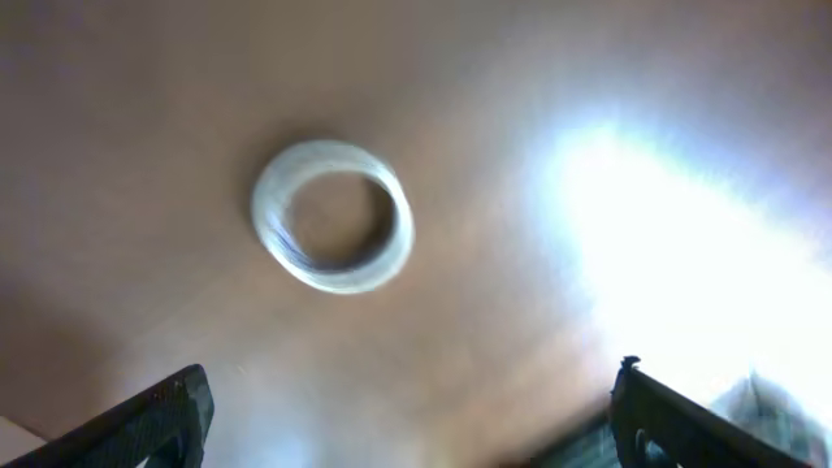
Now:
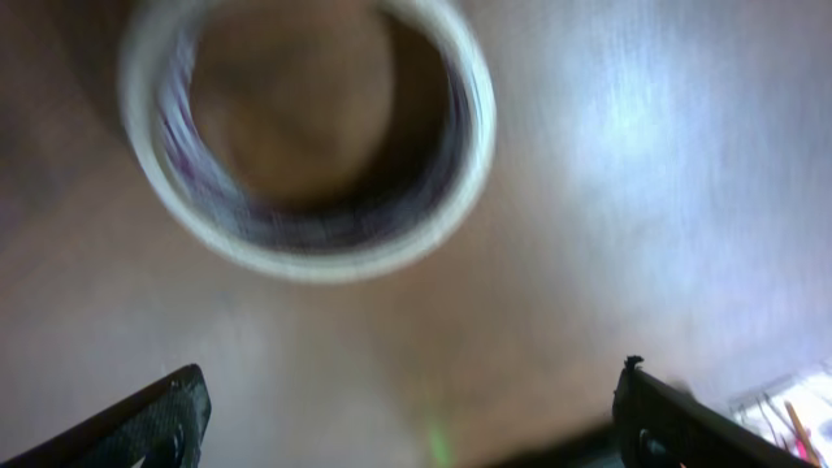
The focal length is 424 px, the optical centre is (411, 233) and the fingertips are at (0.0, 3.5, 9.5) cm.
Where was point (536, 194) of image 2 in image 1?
[447, 247]
